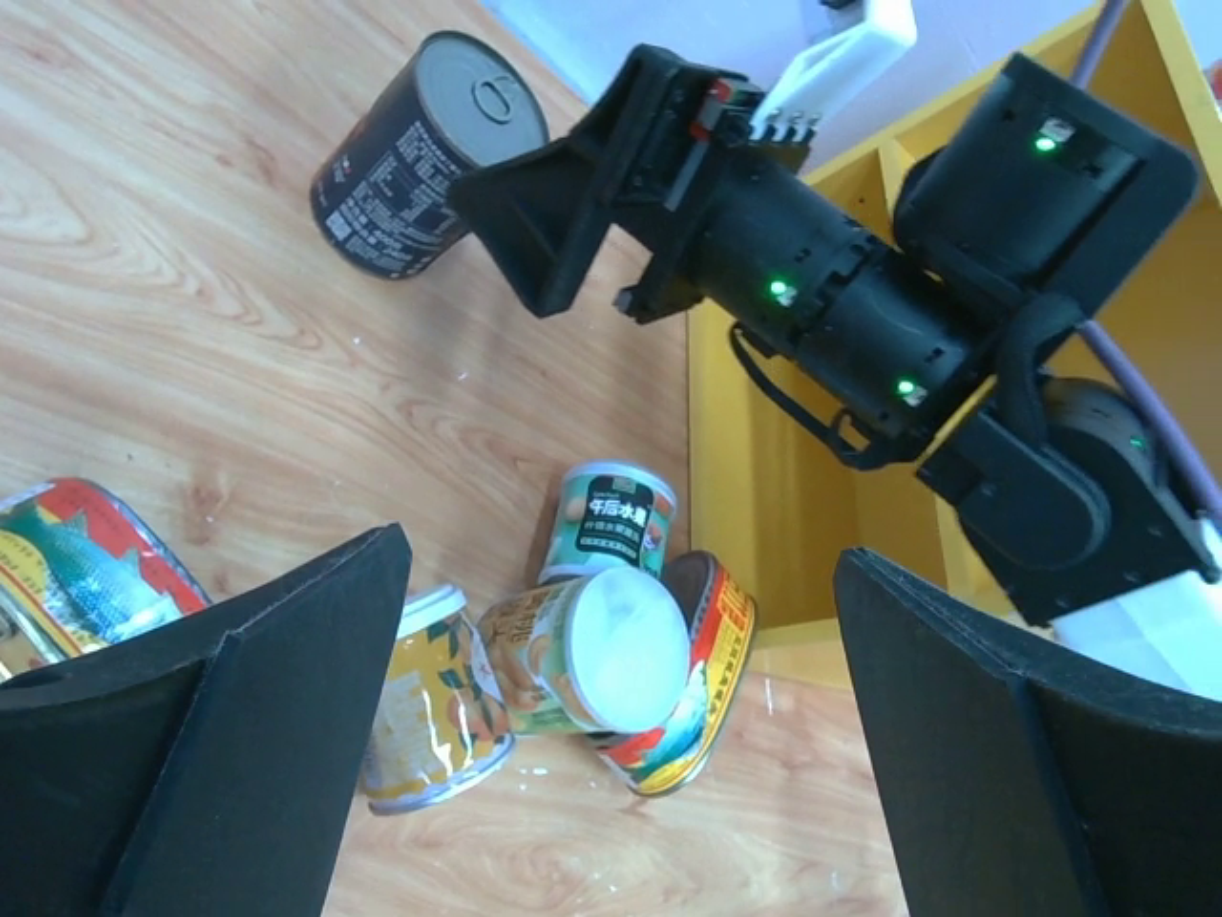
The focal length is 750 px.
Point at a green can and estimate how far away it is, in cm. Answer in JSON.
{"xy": [617, 507], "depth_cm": 40.1}
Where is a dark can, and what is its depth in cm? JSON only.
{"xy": [455, 113], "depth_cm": 32.9}
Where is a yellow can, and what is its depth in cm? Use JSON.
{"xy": [443, 736], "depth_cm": 28.8}
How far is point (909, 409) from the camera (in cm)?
26.2
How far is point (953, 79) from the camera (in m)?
0.591
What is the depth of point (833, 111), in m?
0.280
